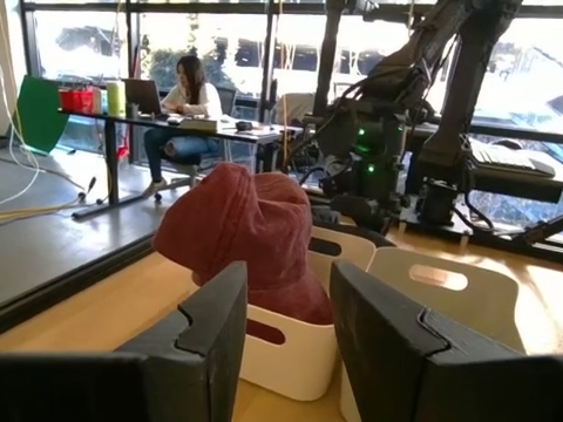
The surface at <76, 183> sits 296 centimeters from the camera.
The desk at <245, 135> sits 205 centimeters from the camera.
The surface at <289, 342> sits 30 centimeters from the camera.
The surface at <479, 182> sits 105 centimeters from the camera.
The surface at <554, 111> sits 263 centimeters from the camera.
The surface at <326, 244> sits 48 centimeters from the camera.
